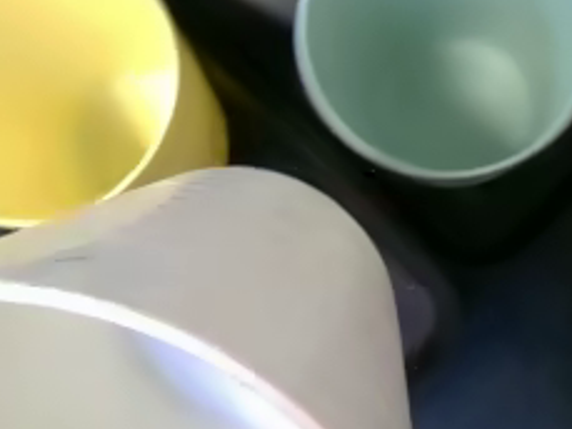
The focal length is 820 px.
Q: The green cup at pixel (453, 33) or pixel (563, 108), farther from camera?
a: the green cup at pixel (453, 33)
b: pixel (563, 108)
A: a
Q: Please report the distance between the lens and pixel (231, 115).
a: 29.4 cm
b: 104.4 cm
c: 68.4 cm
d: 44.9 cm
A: a
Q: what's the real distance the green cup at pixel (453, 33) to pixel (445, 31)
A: 0.3 cm
